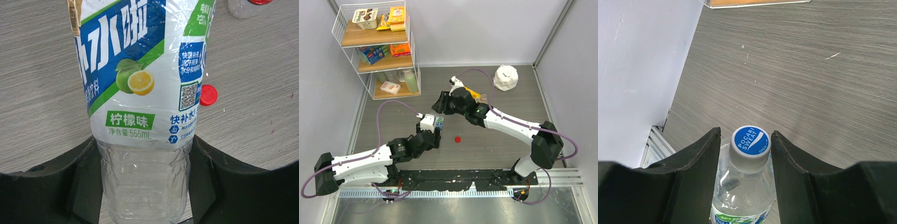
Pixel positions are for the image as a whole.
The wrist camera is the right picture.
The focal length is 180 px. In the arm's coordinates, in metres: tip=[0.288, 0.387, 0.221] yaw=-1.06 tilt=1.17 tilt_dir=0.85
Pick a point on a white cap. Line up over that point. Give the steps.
White cap: pixel (750, 141)
Spot straight below the gripper: (744, 133)
Error right in the image ≈ 0.014 m
Error up in the image ≈ -0.006 m
Image right, in the arm's axes = (cos(yaw), sin(yaw)) = (cos(-1.06), sin(-1.06)) = (0.489, -0.872)
Image up, in the arm's axes = (-sin(yaw), cos(yaw)) = (0.872, 0.489)
Move = error right · image right + error up · image up = 0.014 · (0.489, -0.872) + (-0.006) · (0.872, 0.489) = (0.002, -0.015) m
New position = tip + move = (0.288, 0.387) + (0.002, -0.015) = (0.290, 0.372) m
Length of the move = √(0.002² + (-0.015)²) = 0.015 m
Already lined up (within 0.02 m)? 0.015 < 0.02, so yes
